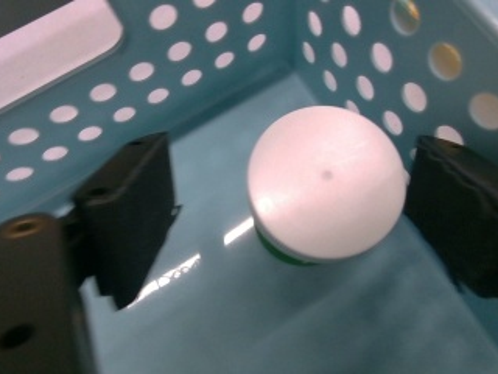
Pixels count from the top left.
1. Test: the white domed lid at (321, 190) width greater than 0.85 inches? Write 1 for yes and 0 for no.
1
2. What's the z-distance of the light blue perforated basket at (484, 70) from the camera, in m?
0.071 metres.
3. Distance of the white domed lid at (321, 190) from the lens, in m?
0.085 metres.
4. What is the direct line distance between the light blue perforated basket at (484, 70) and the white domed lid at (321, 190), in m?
0.044 metres.
